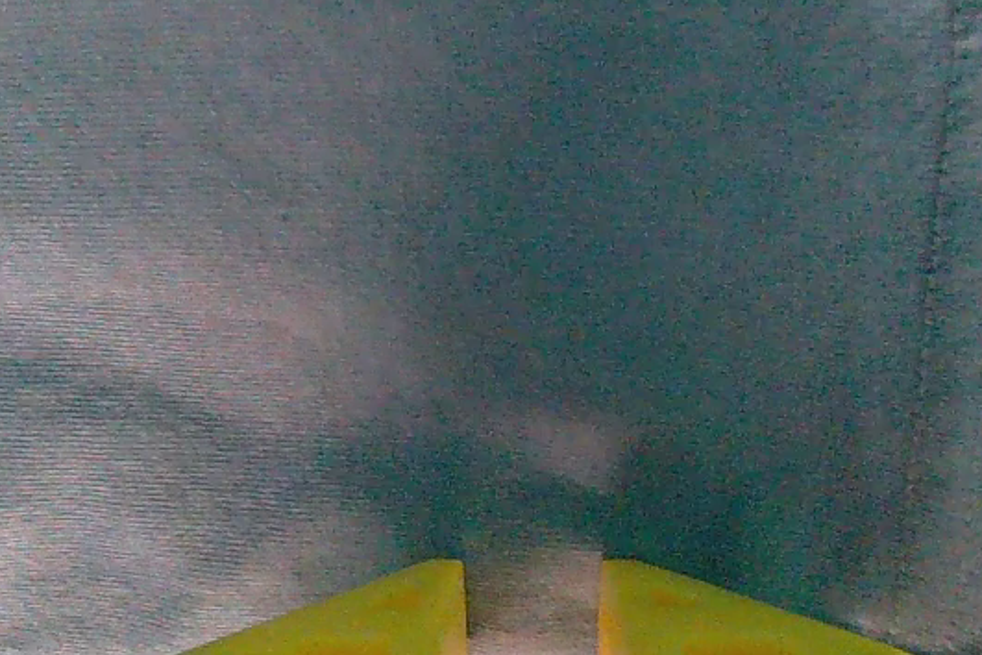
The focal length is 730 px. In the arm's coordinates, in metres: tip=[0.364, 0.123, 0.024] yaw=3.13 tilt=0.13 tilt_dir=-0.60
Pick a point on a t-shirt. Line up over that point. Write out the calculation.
T-shirt: at (533, 633)
Spot straight below the gripper: (536, 556)
Gap right in the image ≈ -0.001 m
Gap up in the image ≈ -0.013 m
Image right, in the arm's axes = (cos(yaw), sin(yaw)) = (cos(3.13), sin(3.13)) = (-1.000, 0.012)
Image up, in the arm's axes = (-sin(yaw), cos(yaw)) = (-0.012, -1.000)
Move = gap right × image right + gap up × image up = -0.001 × (-1.000, 0.012) + (-0.013) × (-0.012, -1.000) = (0.001, 0.013) m
Goal = tip + move = (0.364, 0.123) + (0.001, 0.013) = (0.365, 0.136) m
Length of the move = √(0.001² + 0.013²) = 0.013 m
Already lined up (within 0.02 m)? 0.013 < 0.02, so yes
